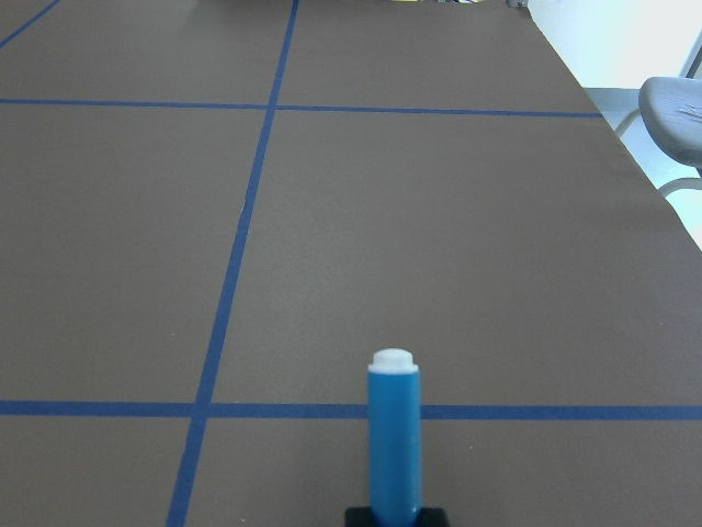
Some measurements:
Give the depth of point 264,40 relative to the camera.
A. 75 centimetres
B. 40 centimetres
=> A.
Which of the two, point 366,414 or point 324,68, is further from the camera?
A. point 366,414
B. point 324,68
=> B.
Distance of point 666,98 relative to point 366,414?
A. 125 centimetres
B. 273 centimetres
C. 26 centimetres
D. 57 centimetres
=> A.
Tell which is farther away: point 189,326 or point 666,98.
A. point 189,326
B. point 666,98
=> B.
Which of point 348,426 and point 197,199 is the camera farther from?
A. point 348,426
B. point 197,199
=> B.
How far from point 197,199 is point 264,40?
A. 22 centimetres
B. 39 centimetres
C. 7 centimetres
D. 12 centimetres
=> B.
